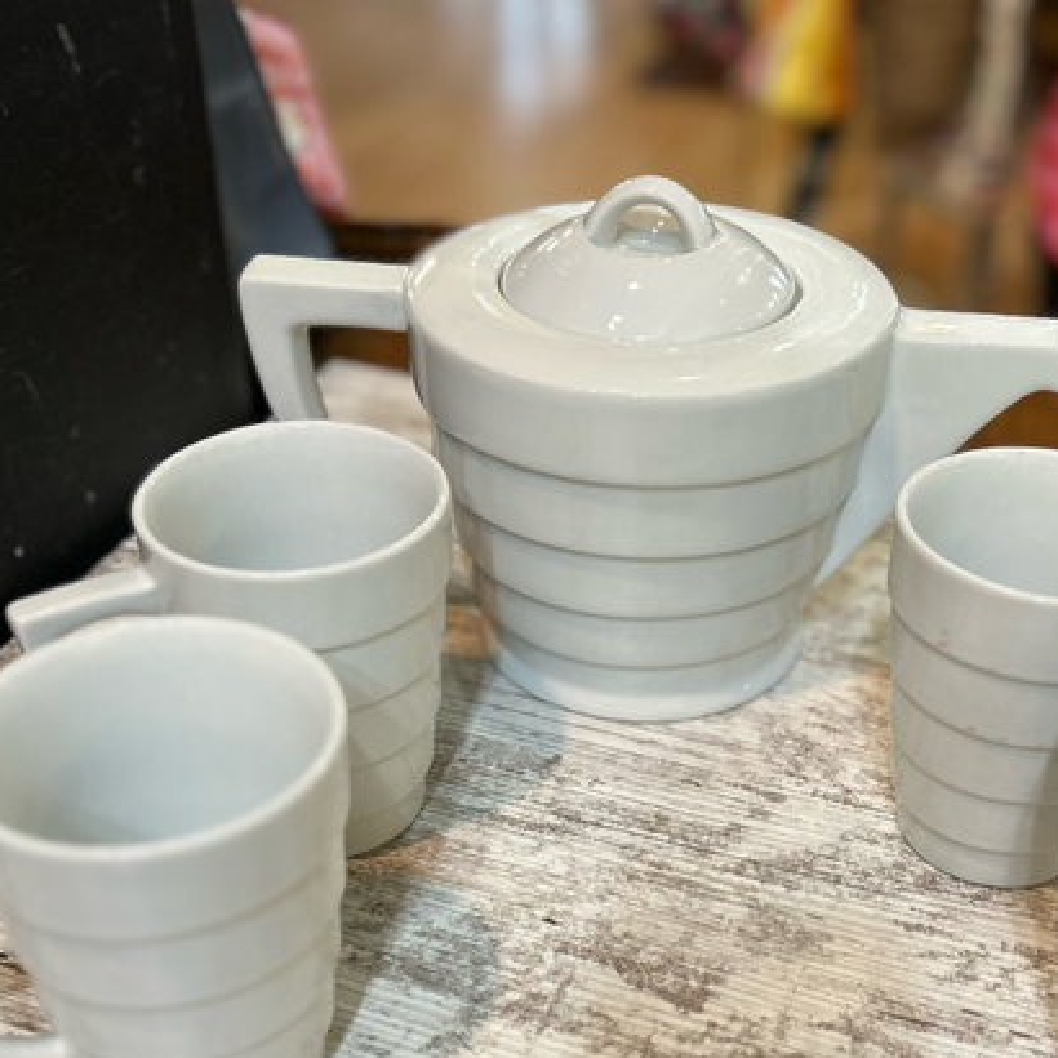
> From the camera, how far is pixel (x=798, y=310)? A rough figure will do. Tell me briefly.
The distance between the lens and pixel (x=798, y=310) is 59 cm.
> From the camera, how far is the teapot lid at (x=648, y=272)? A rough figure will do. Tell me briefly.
The distance between the lens and the teapot lid at (x=648, y=272) is 59 cm.
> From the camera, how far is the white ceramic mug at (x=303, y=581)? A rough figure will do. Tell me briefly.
The distance between the lens and the white ceramic mug at (x=303, y=581) is 52 cm.
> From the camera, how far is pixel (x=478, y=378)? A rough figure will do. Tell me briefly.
The distance between the lens and pixel (x=478, y=378) is 57 cm.
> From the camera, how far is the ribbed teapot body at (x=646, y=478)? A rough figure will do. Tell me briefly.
The distance between the lens and the ribbed teapot body at (x=646, y=478) is 57 cm.
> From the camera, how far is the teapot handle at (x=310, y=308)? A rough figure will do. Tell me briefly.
The distance between the lens and the teapot handle at (x=310, y=308) is 64 cm.
